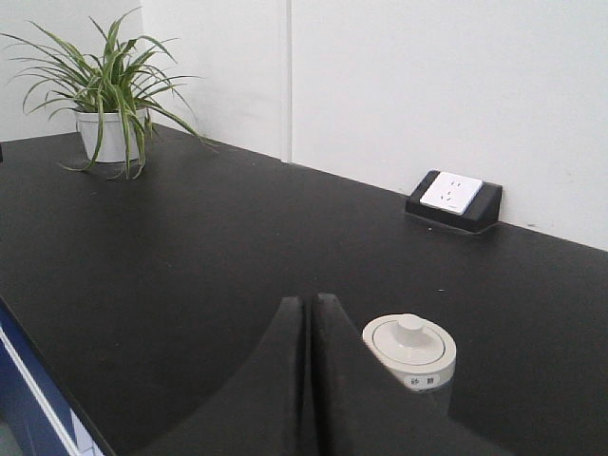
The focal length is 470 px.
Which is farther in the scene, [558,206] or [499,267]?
[558,206]

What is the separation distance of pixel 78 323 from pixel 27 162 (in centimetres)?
86.0

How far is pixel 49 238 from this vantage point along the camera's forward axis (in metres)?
0.810

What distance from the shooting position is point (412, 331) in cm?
40.1

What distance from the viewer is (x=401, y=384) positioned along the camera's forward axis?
3.09 inches

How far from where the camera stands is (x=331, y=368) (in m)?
0.084

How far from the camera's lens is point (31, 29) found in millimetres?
1471

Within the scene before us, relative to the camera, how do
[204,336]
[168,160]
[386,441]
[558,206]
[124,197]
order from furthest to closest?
[168,160] > [124,197] > [558,206] > [204,336] > [386,441]

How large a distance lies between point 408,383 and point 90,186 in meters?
0.912

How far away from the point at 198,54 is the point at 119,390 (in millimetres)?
1182

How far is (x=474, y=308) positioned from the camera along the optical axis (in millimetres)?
614

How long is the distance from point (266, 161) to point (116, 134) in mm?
400

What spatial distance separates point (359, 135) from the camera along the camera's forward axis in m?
1.075

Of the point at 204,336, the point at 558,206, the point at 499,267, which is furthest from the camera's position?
the point at 558,206

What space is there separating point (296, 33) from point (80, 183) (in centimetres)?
61.7

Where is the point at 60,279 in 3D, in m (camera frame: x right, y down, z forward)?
(-0.349, 0.097, 0.680)

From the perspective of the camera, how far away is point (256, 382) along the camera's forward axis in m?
0.079

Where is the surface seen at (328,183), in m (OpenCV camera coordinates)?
(0.057, -0.066, 1.090)

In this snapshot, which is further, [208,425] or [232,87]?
[232,87]

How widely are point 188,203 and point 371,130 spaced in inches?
16.86

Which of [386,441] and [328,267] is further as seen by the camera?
[328,267]

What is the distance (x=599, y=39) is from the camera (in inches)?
27.34

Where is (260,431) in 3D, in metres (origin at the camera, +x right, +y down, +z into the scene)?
(-0.006, 0.030, 0.065)
